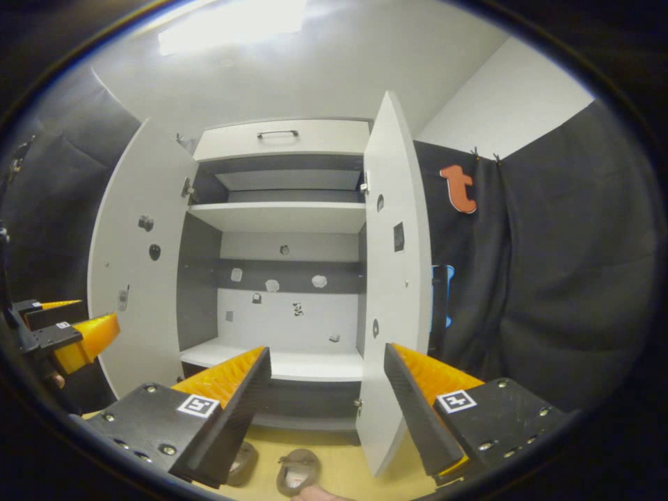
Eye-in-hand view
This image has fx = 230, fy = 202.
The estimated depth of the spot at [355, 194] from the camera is 0.772 meters.
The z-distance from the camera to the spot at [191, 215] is 0.526 meters.
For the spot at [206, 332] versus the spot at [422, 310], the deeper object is the spot at [206, 332].
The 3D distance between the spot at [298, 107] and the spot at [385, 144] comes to 1.907 meters.
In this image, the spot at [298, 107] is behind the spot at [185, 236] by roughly 1.165 meters.
